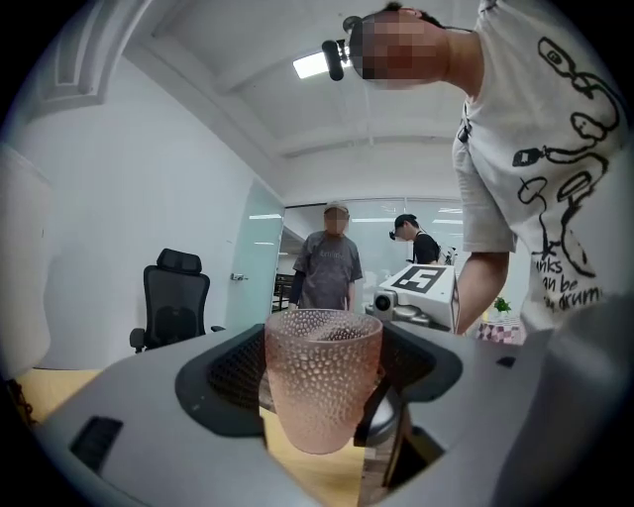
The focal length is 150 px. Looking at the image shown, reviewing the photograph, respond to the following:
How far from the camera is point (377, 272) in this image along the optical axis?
192.0cm

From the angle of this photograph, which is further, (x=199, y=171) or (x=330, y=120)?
(x=330, y=120)

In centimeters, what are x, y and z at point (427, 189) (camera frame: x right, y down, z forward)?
(160.2, -92.9, 184.4)

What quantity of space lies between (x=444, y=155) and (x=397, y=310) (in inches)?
120.29

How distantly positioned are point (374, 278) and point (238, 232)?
1.854 m

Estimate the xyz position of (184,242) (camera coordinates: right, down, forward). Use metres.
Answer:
(-1.244, -0.093, 1.111)

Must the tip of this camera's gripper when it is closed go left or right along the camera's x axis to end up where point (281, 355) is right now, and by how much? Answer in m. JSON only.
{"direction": "left", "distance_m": 0.028}

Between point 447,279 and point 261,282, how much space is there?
2.206 meters

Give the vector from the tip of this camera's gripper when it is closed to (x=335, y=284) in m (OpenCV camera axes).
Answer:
(0.097, 0.161, 0.855)

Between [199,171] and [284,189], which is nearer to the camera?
[199,171]

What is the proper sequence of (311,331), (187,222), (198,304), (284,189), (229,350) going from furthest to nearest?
(284,189)
(187,222)
(198,304)
(311,331)
(229,350)

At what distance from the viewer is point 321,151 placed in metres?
2.445

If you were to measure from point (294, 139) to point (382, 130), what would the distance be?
1.457 m

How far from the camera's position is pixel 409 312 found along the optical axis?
13.0cm

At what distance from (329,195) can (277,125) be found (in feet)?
4.799

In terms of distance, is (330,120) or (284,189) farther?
(284,189)

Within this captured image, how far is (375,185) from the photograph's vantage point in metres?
2.097

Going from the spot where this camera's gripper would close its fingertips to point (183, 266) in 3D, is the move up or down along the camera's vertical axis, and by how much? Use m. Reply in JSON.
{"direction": "down", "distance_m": 0.061}

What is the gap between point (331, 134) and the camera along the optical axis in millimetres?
2036

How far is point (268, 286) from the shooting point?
7.239 ft

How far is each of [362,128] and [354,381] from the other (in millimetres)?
2780

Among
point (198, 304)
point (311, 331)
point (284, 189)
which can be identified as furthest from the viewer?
point (284, 189)

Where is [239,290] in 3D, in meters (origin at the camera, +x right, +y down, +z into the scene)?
(-0.999, 0.482, 1.712)

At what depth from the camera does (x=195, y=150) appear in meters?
1.070

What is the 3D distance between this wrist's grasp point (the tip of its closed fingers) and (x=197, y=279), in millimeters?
1333

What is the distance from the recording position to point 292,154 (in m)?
2.542

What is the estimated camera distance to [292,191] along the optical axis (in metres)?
2.516
